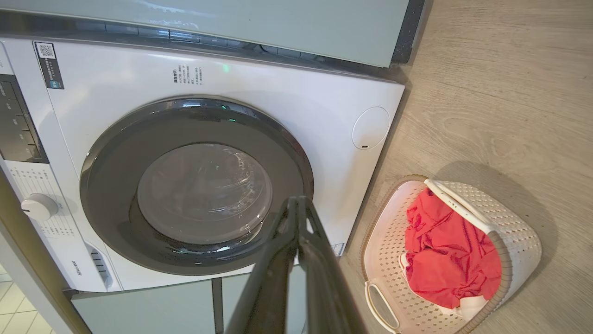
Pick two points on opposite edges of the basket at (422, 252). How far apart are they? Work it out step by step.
Physical span ≈ 24.0 cm
Endpoints: (376, 221), (500, 304)
Apparent span = √((500 − 376)² + (304 − 221)²) = 149 px
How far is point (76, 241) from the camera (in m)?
0.496
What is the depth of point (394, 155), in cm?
62.6
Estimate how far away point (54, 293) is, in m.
0.527
